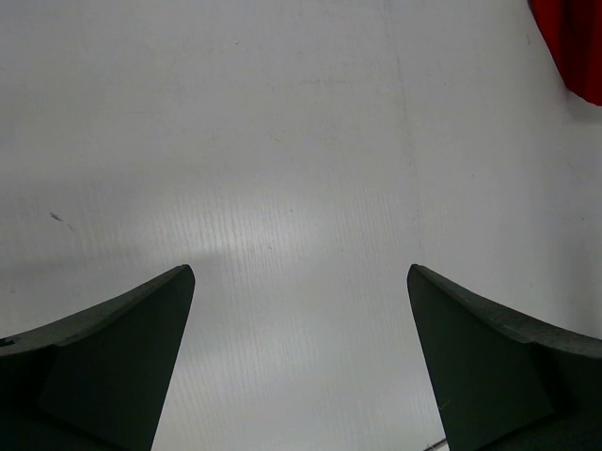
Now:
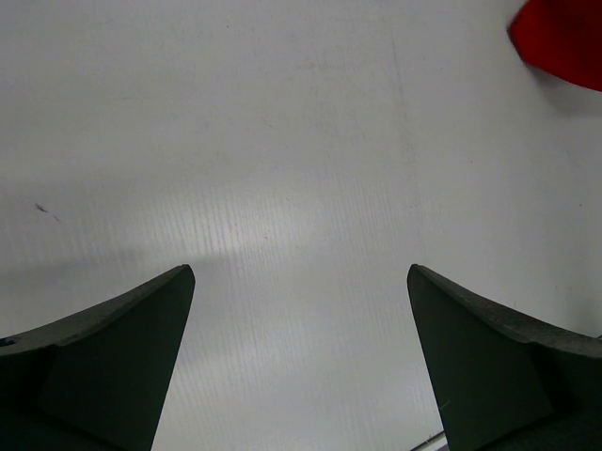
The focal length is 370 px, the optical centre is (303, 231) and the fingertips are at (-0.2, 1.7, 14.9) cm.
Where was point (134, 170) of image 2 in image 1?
[141, 176]
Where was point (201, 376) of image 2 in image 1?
[204, 379]
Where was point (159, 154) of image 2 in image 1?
[167, 163]
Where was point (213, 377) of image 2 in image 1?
[216, 381]
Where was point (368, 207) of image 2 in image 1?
[370, 218]
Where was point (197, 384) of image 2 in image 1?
[199, 388]
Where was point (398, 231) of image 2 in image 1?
[400, 241]
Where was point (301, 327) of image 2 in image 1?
[302, 334]
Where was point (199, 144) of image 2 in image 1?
[207, 155]
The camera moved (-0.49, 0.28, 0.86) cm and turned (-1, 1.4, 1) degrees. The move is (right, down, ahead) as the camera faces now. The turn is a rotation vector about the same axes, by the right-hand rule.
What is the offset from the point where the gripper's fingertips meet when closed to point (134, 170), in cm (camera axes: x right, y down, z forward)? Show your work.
Match in image 1: (141, 176)
Lens distortion: small
Corrected for the turn = (141, 176) rotated by (1, -1.4, -1) degrees = (129, 172)
Shift in x = 129 - 134 = -5 px, too small to triangulate
Depth by eye ~ 24.4 cm
Right of the camera = (x - centre x) * depth / focal length = (134 - 303) * 24.4 / 370 = -11.1 cm
Down from the camera = (y - centre y) * depth / focal length = (170 - 231) * 24.4 / 370 = -4.0 cm
Offset = (right, down, depth) - fingertips = (-11.1, -4.0, 24.4) - (-0.2, 1.7, 14.9) = (-10.9, -5.7, 9.5) cm
Is that point where the fingertips would close? no
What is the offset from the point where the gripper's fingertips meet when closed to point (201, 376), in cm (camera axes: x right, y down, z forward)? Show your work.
Match in image 1: (204, 379)
Lens distortion: small
Corrected for the turn = (204, 379) rotated by (1, -1.4, -1) degrees = (198, 374)
Shift in x = 198 - 201 = -3 px, too small to triangulate
Depth by eye ~ 26.2 cm
Right of the camera = (x - centre x) * depth / focal length = (201 - 303) * 26.2 / 370 = -7.2 cm
Down from the camera = (y - centre y) * depth / focal length = (376 - 231) * 26.2 / 370 = 10.3 cm
Offset = (right, down, depth) - fingertips = (-7.2, 10.3, 26.2) - (-0.2, 1.7, 14.9) = (-7.0, 8.6, 11.3) cm
Is that point where the fingertips would close? no
